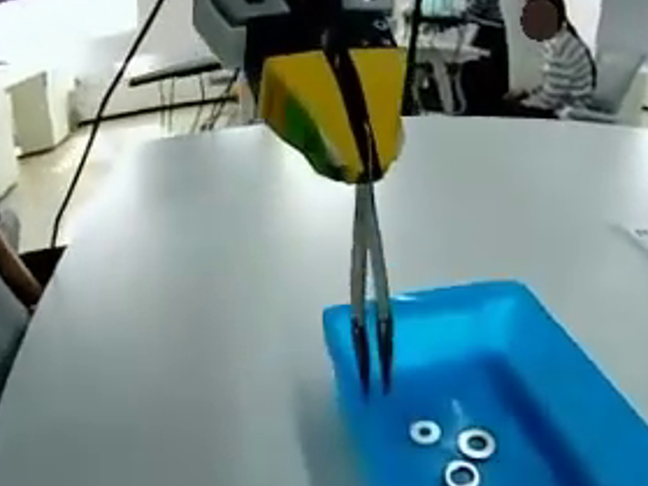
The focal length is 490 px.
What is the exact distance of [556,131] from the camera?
2.657 ft

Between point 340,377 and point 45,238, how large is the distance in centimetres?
244.4

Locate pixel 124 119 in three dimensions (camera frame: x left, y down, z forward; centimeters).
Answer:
(185.7, -114.8, 414.6)

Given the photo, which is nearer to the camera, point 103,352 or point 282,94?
point 282,94

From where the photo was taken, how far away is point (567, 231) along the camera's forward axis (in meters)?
0.449

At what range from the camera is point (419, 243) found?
0.432 metres

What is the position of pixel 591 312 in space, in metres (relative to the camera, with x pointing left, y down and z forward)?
(-0.201, 0.050, 0.329)

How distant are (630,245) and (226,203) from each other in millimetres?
425

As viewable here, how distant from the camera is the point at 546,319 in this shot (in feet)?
0.799

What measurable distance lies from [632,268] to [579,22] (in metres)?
4.166

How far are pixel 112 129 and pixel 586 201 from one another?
13.883ft

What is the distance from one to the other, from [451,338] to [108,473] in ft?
0.701

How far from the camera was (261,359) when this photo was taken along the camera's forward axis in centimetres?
30.4

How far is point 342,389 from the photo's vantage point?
0.241 metres

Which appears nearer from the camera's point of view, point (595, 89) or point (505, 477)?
point (505, 477)

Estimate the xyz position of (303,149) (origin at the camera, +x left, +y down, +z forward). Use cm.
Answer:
(0.7, -3.0, 15.8)

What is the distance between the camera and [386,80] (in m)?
0.161

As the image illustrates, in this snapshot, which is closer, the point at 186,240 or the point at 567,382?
the point at 567,382

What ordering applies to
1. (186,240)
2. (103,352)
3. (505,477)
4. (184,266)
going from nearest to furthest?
(505,477) → (103,352) → (184,266) → (186,240)

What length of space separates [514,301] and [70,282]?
0.368m

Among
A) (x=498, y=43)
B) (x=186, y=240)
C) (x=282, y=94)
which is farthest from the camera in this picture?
(x=498, y=43)

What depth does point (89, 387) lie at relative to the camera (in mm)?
285

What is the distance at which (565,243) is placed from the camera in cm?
42.7
